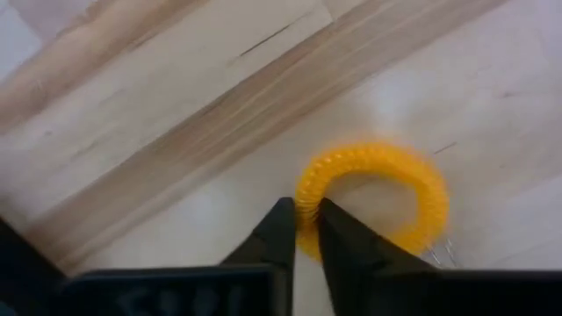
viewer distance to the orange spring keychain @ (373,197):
10.1 cm.
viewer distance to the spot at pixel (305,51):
8.7 cm.
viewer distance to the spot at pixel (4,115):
9.7 cm.
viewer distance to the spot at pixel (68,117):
9.6 cm.
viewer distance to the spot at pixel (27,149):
10.1 cm.
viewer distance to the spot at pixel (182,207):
10.7 cm.
